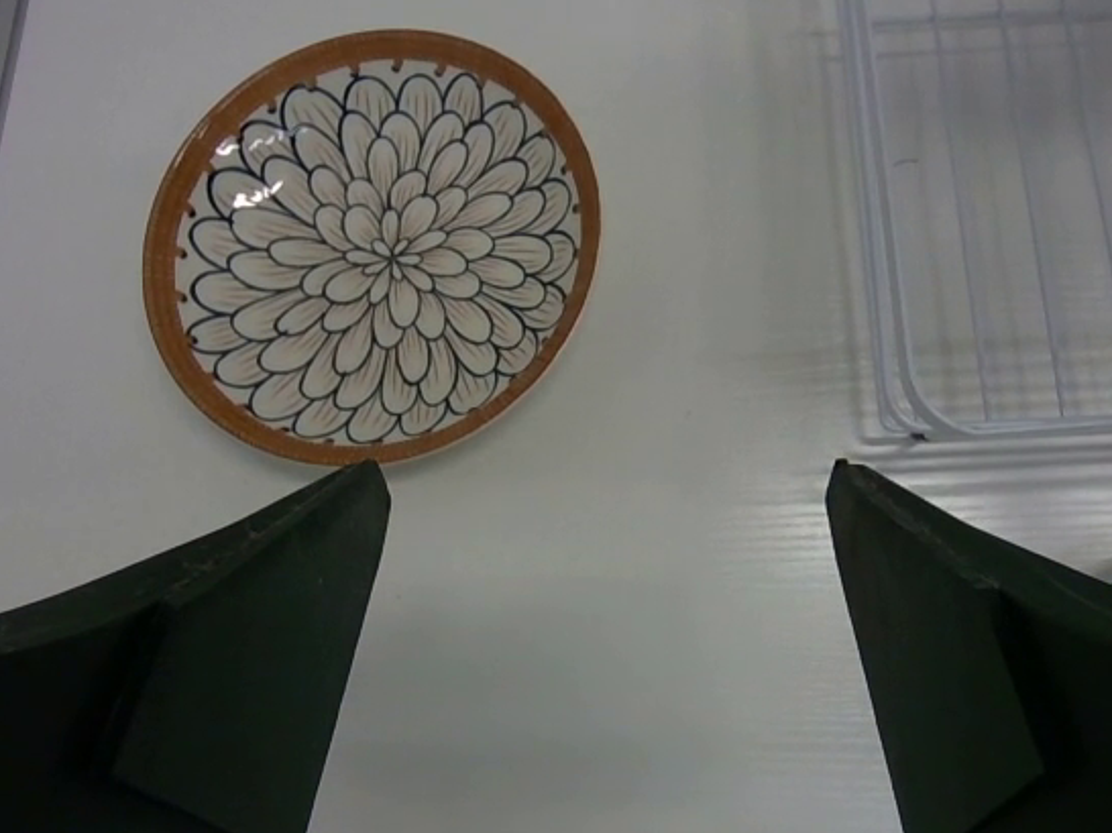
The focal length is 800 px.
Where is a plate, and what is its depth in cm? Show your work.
Pixel: (371, 251)
Opposite edges: (145, 247), (597, 247)
Size in pixels = 597 - 145 = 452 px
Actual size ~ 19.8 cm
Depth = focal length * actual size / size in pixels = 800 * 19.8 / 452 = 35.0 cm
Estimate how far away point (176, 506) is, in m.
0.355
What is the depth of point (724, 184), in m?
0.380
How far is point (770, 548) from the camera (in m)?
0.337
